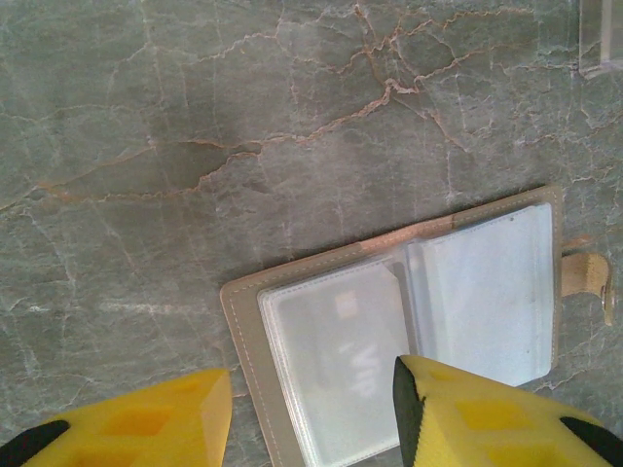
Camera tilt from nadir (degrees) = 22
